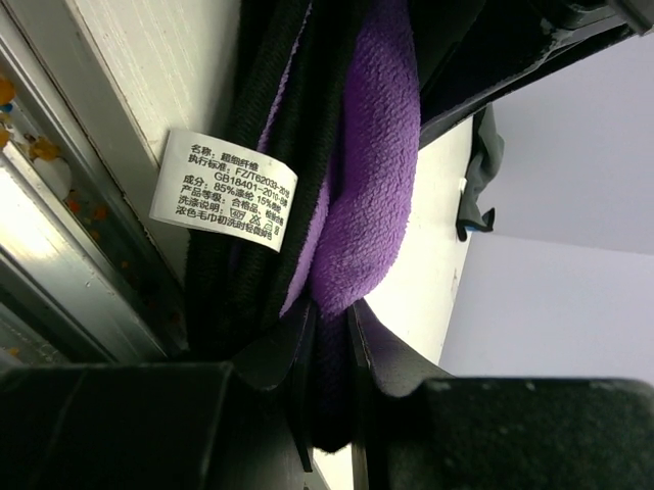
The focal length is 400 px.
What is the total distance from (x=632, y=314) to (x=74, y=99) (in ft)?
2.978

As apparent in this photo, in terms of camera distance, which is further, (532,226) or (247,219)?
(532,226)

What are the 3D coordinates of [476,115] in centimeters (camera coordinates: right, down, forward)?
(21.4, -20.5, 60.4)

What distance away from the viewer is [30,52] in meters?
0.068

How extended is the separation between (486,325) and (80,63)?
2.640 ft

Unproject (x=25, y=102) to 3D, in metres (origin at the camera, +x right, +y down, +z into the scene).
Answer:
(-0.056, -0.027, 0.071)

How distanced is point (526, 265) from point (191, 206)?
89.2 cm

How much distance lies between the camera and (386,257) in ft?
0.424

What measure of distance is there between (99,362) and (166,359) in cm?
1.5

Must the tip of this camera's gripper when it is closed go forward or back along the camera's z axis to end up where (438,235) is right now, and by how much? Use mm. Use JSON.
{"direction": "forward", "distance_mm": 313}

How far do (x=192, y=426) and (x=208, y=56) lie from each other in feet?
0.295

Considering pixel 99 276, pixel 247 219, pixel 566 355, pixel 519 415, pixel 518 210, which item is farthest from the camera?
pixel 518 210

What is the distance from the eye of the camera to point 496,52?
0.104 m

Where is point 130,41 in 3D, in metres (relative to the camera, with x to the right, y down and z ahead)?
(-0.040, -0.041, 0.077)

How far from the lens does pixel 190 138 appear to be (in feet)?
0.301

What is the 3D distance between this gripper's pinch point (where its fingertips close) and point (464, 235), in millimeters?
520

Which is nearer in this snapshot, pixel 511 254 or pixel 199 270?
pixel 199 270

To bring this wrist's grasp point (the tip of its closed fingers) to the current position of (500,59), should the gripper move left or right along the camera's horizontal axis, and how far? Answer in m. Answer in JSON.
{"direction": "right", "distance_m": 0.045}

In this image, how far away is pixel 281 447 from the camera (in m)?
0.071

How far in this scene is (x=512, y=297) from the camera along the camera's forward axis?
2.670 ft

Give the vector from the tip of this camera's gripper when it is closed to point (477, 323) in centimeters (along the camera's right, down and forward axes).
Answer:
(28.0, 12.3, 63.6)

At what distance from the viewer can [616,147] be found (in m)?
0.700

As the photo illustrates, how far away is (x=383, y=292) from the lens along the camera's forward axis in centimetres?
27.7

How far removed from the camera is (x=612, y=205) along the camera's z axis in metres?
0.771

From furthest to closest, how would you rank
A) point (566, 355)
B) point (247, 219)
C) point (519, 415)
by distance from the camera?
point (566, 355), point (247, 219), point (519, 415)

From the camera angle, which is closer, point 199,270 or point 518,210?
point 199,270

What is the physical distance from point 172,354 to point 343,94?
0.287 ft
